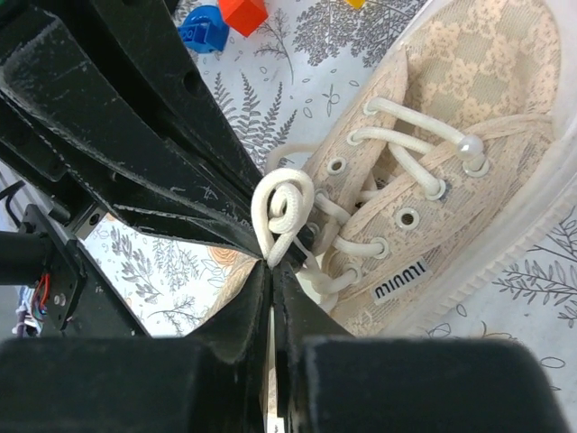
[request] How far does the camera sit from pixel (329, 183)? Tell me briefly.
[reply] 16.4 cm.
[request] Between pixel (542, 188) and pixel (350, 142), how much farther out is the latter? Tell me briefly.
[reply] My estimate is 2.6 cm.
[request] Depth reading at pixel (117, 287)? Tell me briefly.
[reply] The camera is 37.3 cm from pixel (117, 287).
[request] What's the z-distance of pixel (570, 335) from the camera? Tell me briefly.
[reply] Approximately 16.3 cm.
[request] Which is closest to the camera between pixel (375, 41) and pixel (211, 64)? Tell me briefly.
[reply] Pixel (375, 41) is closer to the camera.
[request] How far are pixel (211, 64) and pixel (542, 188) from each other? Tell me briefly.
[reply] roughly 27.2 cm
